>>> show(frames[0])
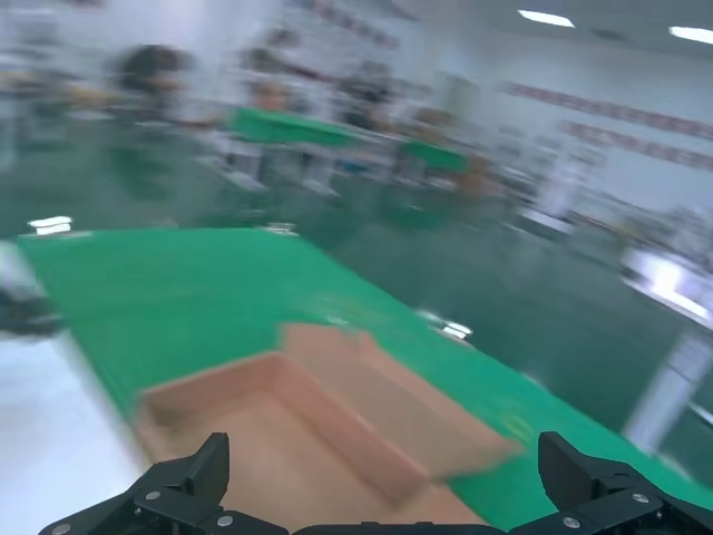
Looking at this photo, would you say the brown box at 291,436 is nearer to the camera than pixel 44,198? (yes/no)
yes
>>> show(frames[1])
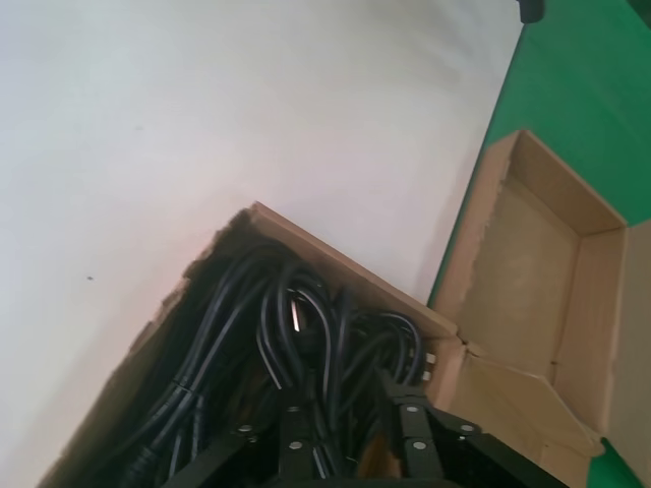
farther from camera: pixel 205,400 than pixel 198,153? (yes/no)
no
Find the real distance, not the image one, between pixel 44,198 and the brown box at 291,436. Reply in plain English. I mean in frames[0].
Pixel 44,198 and the brown box at 291,436 are 3.02 m apart.
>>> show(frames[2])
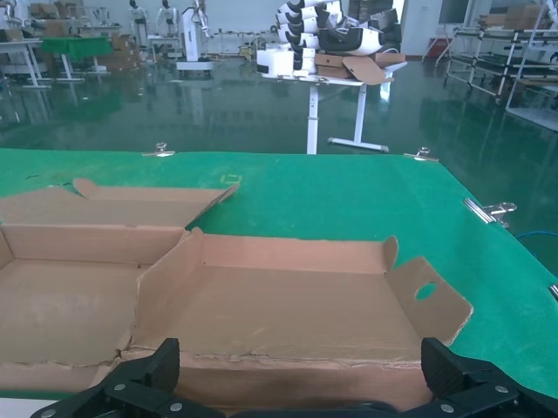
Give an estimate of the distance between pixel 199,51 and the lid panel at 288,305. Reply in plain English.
Between pixel 199,51 and the lid panel at 288,305, the distance is 4.89 m.
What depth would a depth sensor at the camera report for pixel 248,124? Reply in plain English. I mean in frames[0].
From where the picture was taken, pixel 248,124 is about 3.92 m away.
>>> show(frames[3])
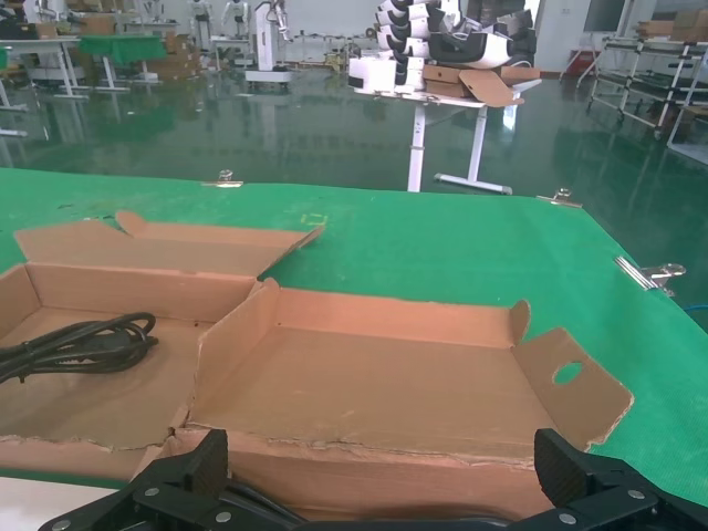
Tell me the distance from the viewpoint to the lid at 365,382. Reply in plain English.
From the lens, the lid at 365,382 is about 0.34 m away.
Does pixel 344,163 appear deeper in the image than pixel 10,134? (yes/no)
no
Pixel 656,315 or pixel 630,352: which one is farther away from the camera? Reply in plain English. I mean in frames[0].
Checking pixel 656,315 against pixel 630,352, the farther from the camera turns out to be pixel 656,315.
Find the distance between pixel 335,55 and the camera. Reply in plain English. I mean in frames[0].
Pixel 335,55 lies at roughly 4.67 m from the camera.
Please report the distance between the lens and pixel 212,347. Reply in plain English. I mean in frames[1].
Pixel 212,347 has a depth from the camera of 0.22 m.
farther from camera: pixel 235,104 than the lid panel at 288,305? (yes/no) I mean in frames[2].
yes
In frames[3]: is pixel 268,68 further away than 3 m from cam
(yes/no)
yes
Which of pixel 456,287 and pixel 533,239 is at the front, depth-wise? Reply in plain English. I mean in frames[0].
The nearer to the camera, of pixel 456,287 and pixel 533,239, is pixel 456,287.
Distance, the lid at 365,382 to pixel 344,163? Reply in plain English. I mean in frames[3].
Pixel 344,163 lies at a distance from the lid at 365,382 of about 2.57 m.
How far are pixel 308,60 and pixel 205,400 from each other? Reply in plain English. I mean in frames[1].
Going straight from pixel 308,60 to pixel 205,400 covers 0.30 m.
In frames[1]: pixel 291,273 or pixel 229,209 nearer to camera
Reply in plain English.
Between pixel 291,273 and pixel 229,209, the one more in the foreground is pixel 291,273.
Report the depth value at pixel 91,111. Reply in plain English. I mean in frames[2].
The estimated depth of pixel 91,111 from the camera is 3.41 m.
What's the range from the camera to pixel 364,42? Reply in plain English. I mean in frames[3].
Along the camera's viewing axis, pixel 364,42 is 4.74 m out.
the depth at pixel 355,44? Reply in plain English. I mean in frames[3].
The camera sees pixel 355,44 at a depth of 4.72 m.
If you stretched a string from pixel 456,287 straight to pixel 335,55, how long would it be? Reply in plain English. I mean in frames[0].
The straight-line distance between pixel 456,287 and pixel 335,55 is 3.14 m.
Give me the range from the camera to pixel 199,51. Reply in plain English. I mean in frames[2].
Pixel 199,51 has a depth from the camera of 4.56 m.
